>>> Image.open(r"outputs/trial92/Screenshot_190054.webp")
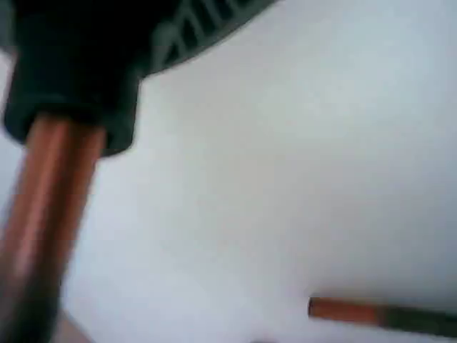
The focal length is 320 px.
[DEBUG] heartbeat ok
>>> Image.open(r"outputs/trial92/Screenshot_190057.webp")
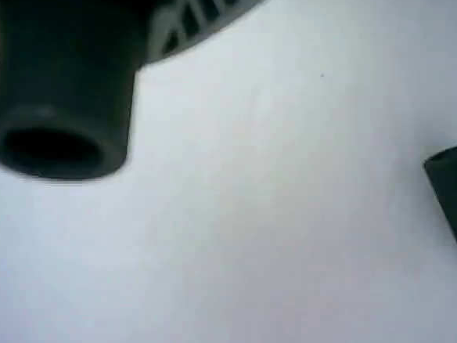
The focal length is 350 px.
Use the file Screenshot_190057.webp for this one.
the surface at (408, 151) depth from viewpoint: 26.3 centimetres
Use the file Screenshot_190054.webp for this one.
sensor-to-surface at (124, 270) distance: 23.0 centimetres
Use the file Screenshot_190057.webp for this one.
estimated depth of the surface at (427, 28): 26.7 centimetres
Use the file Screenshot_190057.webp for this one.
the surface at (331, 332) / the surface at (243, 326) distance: 6.2 centimetres
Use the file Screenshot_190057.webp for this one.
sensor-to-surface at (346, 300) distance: 25.7 centimetres
